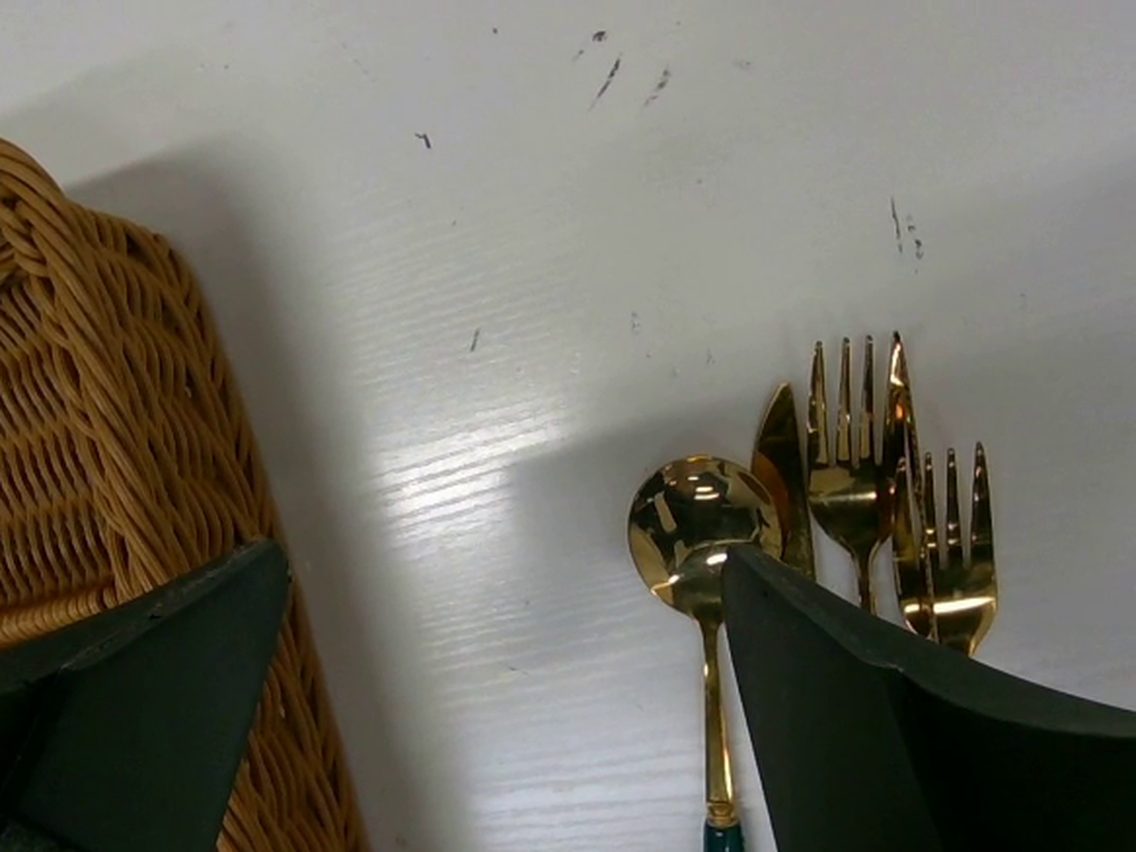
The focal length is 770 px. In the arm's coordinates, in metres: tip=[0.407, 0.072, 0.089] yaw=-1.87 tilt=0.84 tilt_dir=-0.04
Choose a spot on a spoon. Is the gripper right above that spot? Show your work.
Spoon: pixel (700, 505)
Where the gripper would land: (581, 514)
Gap right in the image: about 0.035 m
Gap up in the image: about 0.006 m
Image right, in the arm's axes = (cos(yaw), sin(yaw)) = (cos(-1.87), sin(-1.87)) = (-0.295, -0.956)
Image up, in the arm's axes = (-sin(yaw), cos(yaw)) = (0.956, -0.295)
Move = gap right * image right + gap up * image up = 0.035 * (-0.295, -0.956) + 0.006 * (0.956, -0.295) = (-0.005, -0.035) m
Target = tip + move = (0.407, 0.072) + (-0.005, -0.035) = (0.402, 0.037) m
Distance to move = sqrt((-0.005)^2 + (-0.035)^2) = 0.035 m
Lined up (within 0.02 m)? 0.035 >= 0.02, so no
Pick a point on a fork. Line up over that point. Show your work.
Fork: pixel (848, 496)
Where the gripper would land: (581, 514)
Gap right in the image: about 0.071 m
Gap up in the image: about 0.008 m
Image right, in the arm's axes = (cos(yaw), sin(yaw)) = (cos(-1.87), sin(-1.87)) = (-0.295, -0.956)
Image up, in the arm's axes = (-sin(yaw), cos(yaw)) = (0.956, -0.295)
Move = gap right * image right + gap up * image up = 0.071 * (-0.295, -0.956) + 0.008 * (0.956, -0.295) = (-0.013, -0.070) m
Target = tip + move = (0.407, 0.072) + (-0.013, -0.070) = (0.394, 0.002) m
Distance to move = sqrt((-0.013)^2 + (-0.070)^2) = 0.071 m
Already lined up (within 0.02 m)? 0.071 >= 0.02, so no
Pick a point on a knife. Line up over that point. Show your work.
Knife: pixel (778, 466)
Where the gripper would land: (581, 514)
Gap right in the image: about 0.053 m
Gap up in the image: about 0.015 m
Image right, in the arm's axes = (cos(yaw), sin(yaw)) = (cos(-1.87), sin(-1.87)) = (-0.295, -0.956)
Image up, in the arm's axes = (-sin(yaw), cos(yaw)) = (0.956, -0.295)
Move = gap right * image right + gap up * image up = 0.053 * (-0.295, -0.956) + 0.015 * (0.956, -0.295) = (-0.001, -0.055) m
Target = tip + move = (0.407, 0.072) + (-0.001, -0.055) = (0.406, 0.017) m
Distance to move = sqrt((-0.001)^2 + (-0.055)^2) = 0.055 m
Already lined up (within 0.02 m)? 0.055 >= 0.02, so no
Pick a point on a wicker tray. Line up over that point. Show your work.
Wicker tray: pixel (2, 310)
Where the gripper would land: (581, 514)
Gap right in the image: about -0.196 m
Gap up in the image: about 0.063 m
Image right, in the arm's axes = (cos(yaw), sin(yaw)) = (cos(-1.87), sin(-1.87)) = (-0.295, -0.956)
Image up, in the arm's axes = (-sin(yaw), cos(yaw)) = (0.956, -0.295)
Move = gap right * image right + gap up * image up = -0.196 * (-0.295, -0.956) + 0.063 * (0.956, -0.295) = (0.118, 0.169) m
Target = tip + move = (0.407, 0.072) + (0.118, 0.169) = (0.525, 0.241) m
Distance to move = sqrt(0.118^2 + 0.169^2) = 0.206 m
Already lined up (within 0.02 m)? 0.206 >= 0.02, so no
